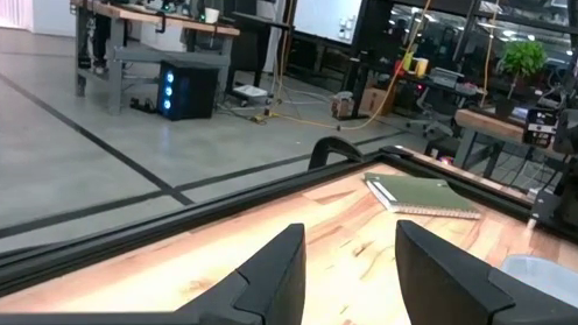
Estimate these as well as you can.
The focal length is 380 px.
Next: the spot at pixel 536,84 or the spot at pixel 359,176, which is closer to the camera?
1) the spot at pixel 536,84 2) the spot at pixel 359,176
2) the spot at pixel 359,176
Is the spot at pixel 216,57 or the spot at pixel 517,251 the nearer one?
1) the spot at pixel 216,57 2) the spot at pixel 517,251
2) the spot at pixel 517,251
Tell me which of the spot at pixel 335,146 and the spot at pixel 35,85 sits nearer to the lens.
1) the spot at pixel 335,146 2) the spot at pixel 35,85
1) the spot at pixel 335,146
The spot at pixel 323,37 is how far from the camera?
1) 5.32 meters 2) 8.12 meters
1) 5.32 meters
How far is the spot at pixel 323,37 away from the spot at pixel 359,176?
1) 4.97 meters 2) 1.03 meters 3) 2.94 meters 4) 1.74 meters
1) 4.97 meters
Now find how far the spot at pixel 335,146 is from the spot at pixel 35,85.
1) 0.98 meters 2) 1.94 meters 3) 3.84 meters
3) 3.84 meters
What is the Euclidean distance between the spot at pixel 536,84 and the spot at pixel 517,251?
1) 3.38 meters 2) 2.10 meters
2) 2.10 meters
